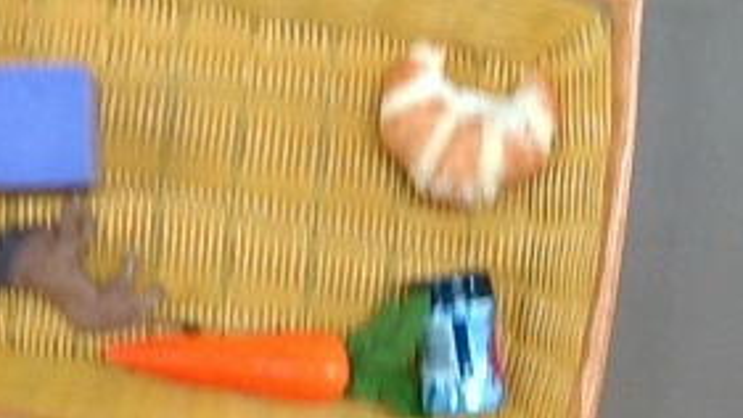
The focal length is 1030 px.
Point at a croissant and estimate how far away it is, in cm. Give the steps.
Location: (469, 144)
Endpoints: (382, 106), (547, 155)
Span in pixels = √((547 − 382)² + (155 − 106)²) = 172 px
Actual span ≈ 9.5 cm
Depth = focal length × actual span / span in pixels = 1030 × 9.5 / 172 = 56.9 cm
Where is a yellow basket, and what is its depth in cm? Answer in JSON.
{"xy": [239, 38], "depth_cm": 59.8}
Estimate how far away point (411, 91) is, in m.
0.566
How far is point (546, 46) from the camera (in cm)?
58.0
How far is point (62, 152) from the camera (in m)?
0.545
